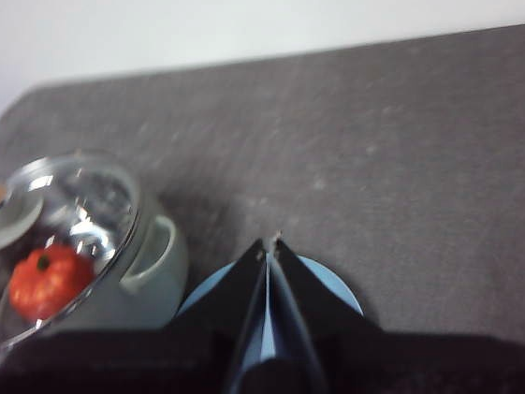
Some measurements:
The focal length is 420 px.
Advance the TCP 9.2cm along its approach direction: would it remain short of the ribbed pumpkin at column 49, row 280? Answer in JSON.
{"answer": true}
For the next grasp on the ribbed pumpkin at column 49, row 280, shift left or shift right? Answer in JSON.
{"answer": "left"}
